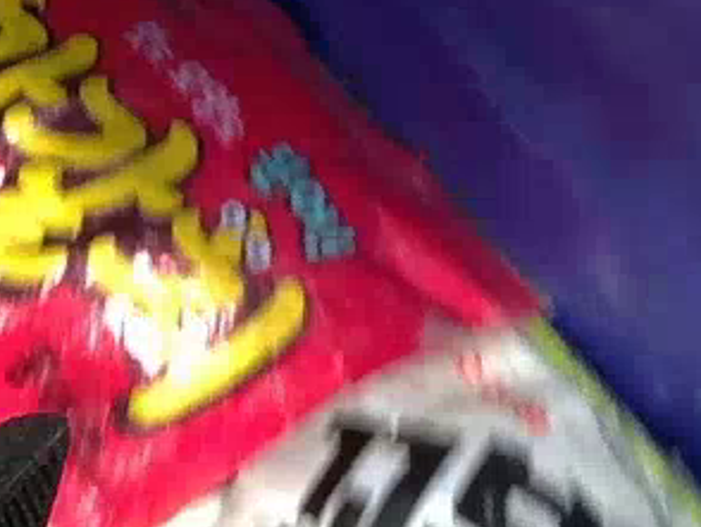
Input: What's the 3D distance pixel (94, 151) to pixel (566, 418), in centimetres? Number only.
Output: 14.1
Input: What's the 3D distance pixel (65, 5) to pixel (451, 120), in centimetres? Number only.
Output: 10.6
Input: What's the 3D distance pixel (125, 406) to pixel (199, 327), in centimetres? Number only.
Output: 2.4
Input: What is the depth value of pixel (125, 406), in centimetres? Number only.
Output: 22.4
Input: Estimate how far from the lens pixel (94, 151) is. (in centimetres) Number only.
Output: 23.3
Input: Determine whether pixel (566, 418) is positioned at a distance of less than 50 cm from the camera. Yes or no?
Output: Yes.
